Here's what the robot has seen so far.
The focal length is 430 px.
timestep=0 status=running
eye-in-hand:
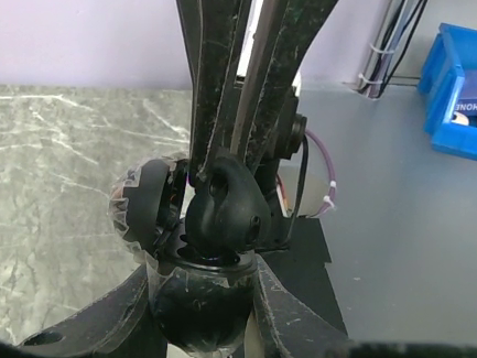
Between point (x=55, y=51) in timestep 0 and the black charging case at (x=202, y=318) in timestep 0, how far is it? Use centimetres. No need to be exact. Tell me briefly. About 69 cm, straight-line.
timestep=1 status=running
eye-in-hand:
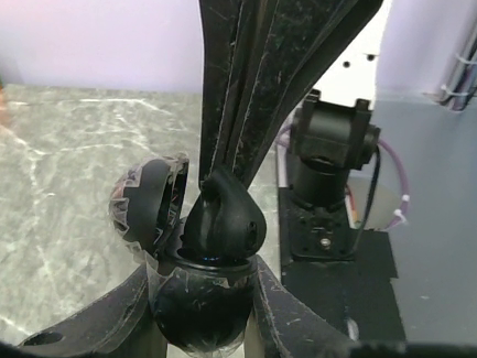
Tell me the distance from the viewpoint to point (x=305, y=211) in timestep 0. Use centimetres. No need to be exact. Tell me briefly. 52 cm or so.
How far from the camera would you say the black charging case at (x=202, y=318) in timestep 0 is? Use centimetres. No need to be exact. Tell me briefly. About 9 cm.
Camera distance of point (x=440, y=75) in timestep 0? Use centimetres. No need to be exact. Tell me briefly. It's 70 cm away.
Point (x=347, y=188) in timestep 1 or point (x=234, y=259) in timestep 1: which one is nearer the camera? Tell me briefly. That's point (x=234, y=259) in timestep 1.
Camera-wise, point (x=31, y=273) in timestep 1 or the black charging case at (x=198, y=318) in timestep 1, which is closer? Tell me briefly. The black charging case at (x=198, y=318) in timestep 1 is closest.
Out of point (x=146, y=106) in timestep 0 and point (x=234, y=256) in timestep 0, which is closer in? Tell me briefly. Closer: point (x=234, y=256) in timestep 0
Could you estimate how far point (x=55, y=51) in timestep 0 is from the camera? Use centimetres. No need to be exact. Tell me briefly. That's 68 cm.
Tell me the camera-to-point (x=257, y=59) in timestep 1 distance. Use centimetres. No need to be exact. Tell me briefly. I'd say 9 cm.
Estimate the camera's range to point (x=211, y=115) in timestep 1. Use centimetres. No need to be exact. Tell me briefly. Approximately 11 cm.
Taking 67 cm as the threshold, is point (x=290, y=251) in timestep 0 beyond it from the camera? No
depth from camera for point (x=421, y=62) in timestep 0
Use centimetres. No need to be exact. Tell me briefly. It's roughly 79 cm from the lens.
